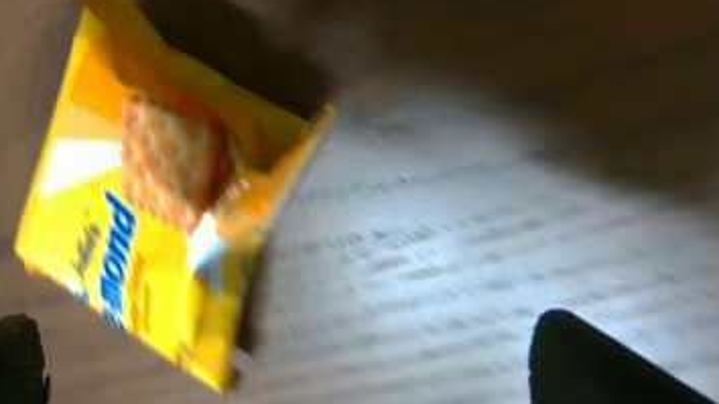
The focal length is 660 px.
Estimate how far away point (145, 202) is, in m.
0.122
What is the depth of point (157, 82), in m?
0.121
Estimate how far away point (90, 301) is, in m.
0.138
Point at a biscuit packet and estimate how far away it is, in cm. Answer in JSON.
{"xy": [173, 155], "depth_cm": 11.7}
